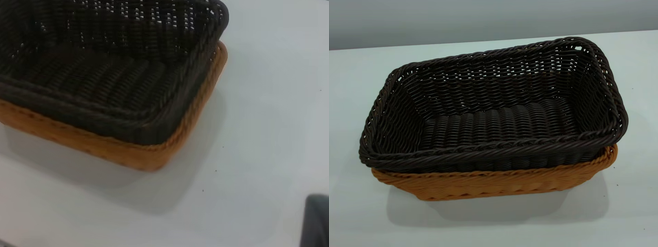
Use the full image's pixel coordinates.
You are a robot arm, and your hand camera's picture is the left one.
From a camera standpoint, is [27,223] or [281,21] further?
[281,21]

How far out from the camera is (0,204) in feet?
1.470

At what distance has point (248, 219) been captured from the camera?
17.05 inches

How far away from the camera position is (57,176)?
0.467m

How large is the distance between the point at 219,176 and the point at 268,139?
80 millimetres

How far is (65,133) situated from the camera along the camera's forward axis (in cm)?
42.4

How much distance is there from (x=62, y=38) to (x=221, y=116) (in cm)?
24.9

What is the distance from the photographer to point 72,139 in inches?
16.76

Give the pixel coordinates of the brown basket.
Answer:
(90, 139)

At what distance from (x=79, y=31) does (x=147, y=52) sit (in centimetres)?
9.9

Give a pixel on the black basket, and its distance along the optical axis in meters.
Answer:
(83, 73), 0.548 meters

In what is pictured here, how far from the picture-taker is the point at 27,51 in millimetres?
560

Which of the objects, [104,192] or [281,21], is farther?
[281,21]

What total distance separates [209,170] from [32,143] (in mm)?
208

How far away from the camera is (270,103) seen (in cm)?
52.6

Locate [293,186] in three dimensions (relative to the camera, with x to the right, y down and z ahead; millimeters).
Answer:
(139, 68, 454)

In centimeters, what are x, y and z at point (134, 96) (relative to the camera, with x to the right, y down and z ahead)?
(-3.8, -3.4, 52.1)

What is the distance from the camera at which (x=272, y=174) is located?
46.3cm
